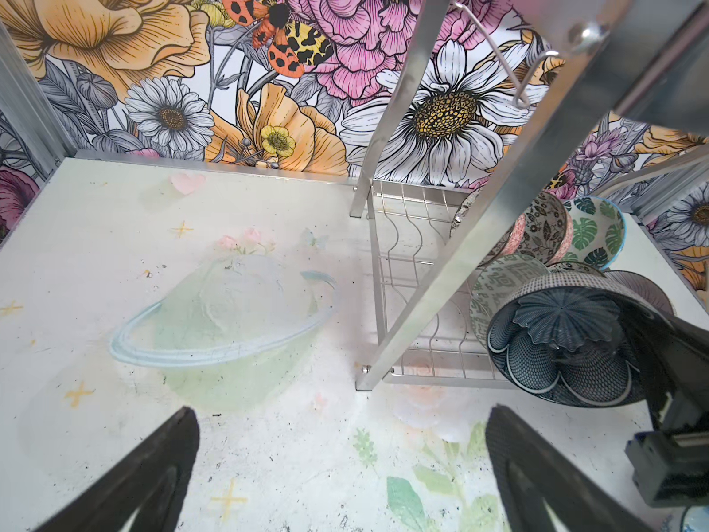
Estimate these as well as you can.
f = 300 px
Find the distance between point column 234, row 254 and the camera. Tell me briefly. The range from the camera to point column 234, row 254 is 42.7 cm.
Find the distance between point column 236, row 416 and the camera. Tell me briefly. The range from the camera to point column 236, row 416 is 32.3 cm.
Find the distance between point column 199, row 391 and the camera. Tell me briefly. The range from the camera to point column 199, row 391 is 32.7 cm.
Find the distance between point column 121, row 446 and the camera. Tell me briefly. The range from the camera to point column 121, row 446 is 28.8 cm.
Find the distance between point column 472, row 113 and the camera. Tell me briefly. The range from the camera to point column 472, row 113 is 51.1 cm.
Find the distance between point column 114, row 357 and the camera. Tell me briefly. The range from the camera to point column 114, row 357 is 32.7 cm.
